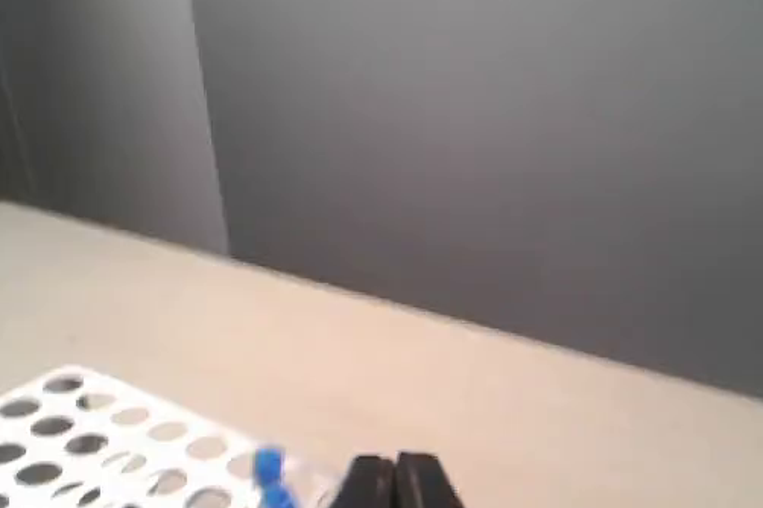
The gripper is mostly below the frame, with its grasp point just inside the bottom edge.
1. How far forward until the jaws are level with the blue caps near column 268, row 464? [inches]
Around 5.6 inches
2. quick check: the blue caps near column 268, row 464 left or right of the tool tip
Left
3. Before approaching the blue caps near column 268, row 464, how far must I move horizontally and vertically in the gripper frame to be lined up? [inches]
Left 1.8 inches; down 3.2 inches
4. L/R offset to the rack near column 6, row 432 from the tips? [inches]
Left 7.4 inches
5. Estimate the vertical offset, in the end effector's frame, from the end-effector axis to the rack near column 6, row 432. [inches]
Down 4.5 inches
